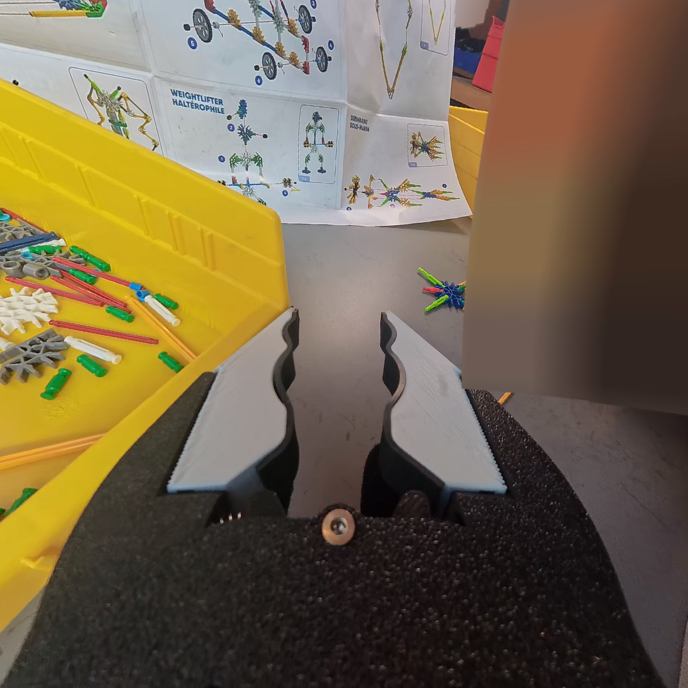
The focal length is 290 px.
- Depth check: which is nearer the camera, pixel (416,397) or pixel (401,170)?
Options: pixel (416,397) | pixel (401,170)
- pixel (416,397)
- distance from camera to pixel (165,328)?
Options: 19.8 centimeters | 11.7 centimeters
- 19.8 centimeters
- How far back from the lens is pixel (59,91)?
Options: 37.4 centimeters | 16.1 centimeters | 10.6 centimeters | 24.5 centimeters
- 24.5 centimeters
- depth check: pixel (597,422) beyond pixel (225,401)?
Options: Yes | No
- Yes
